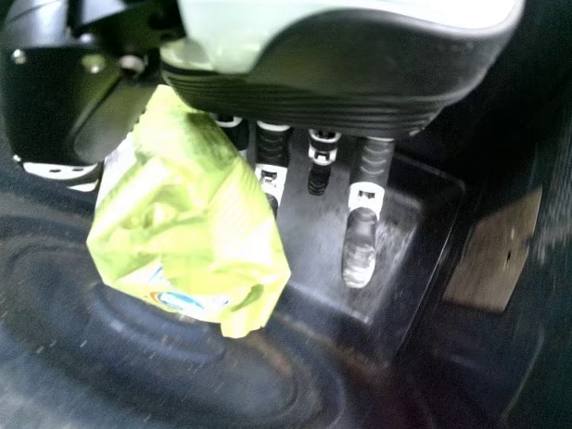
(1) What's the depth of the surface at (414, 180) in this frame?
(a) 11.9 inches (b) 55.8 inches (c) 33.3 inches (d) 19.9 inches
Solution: (a) 11.9 inches
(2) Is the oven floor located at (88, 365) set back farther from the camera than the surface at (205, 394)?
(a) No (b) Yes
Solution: (a) No
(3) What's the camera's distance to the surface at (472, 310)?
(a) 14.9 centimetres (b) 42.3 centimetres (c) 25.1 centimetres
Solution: (a) 14.9 centimetres
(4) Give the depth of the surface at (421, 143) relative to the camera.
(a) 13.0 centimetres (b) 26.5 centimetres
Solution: (b) 26.5 centimetres
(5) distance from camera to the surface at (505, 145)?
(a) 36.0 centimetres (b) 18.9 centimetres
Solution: (b) 18.9 centimetres
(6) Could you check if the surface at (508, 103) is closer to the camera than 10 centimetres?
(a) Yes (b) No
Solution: (b) No
